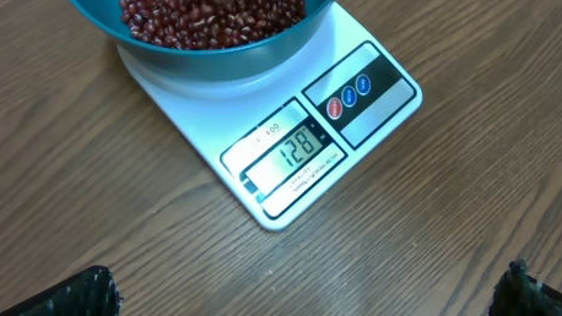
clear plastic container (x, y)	Can't see any clear plastic container
bright blue bowl (x, y)	(329, 1)
